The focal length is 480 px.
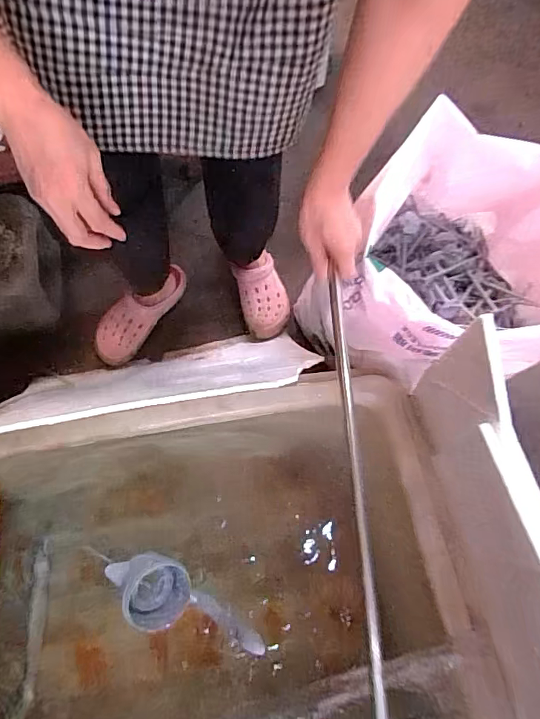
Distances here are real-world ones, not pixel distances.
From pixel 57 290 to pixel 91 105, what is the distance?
0.56 metres

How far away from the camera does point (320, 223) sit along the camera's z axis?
0.55 m

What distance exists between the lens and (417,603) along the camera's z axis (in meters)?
0.67

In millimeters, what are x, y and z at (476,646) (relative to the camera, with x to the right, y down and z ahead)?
(262, 373, 638)

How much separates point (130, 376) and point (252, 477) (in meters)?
0.31

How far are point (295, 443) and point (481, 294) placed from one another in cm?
39.9

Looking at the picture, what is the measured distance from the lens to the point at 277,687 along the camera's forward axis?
633 millimetres

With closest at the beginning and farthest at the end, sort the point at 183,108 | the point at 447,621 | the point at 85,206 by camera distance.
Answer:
the point at 85,206, the point at 183,108, the point at 447,621

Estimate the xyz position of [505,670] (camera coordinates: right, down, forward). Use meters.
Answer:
(0.291, 0.393, 0.623)

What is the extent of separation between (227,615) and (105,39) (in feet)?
2.37

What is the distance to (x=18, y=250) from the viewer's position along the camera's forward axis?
832 mm

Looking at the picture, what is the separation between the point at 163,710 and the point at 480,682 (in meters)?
0.46

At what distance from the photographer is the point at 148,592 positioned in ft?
2.14

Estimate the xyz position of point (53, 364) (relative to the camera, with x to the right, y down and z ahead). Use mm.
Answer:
(-485, 13, 1025)

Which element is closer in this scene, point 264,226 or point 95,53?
point 95,53

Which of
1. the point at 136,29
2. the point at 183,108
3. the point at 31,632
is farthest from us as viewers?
the point at 31,632

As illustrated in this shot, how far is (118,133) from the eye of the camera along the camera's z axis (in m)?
0.59

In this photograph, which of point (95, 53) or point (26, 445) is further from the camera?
point (26, 445)

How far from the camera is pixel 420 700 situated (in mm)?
622

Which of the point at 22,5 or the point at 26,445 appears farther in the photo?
the point at 26,445

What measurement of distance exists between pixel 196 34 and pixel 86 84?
0.442 ft

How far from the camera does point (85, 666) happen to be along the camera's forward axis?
738mm

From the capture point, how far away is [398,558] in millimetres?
703
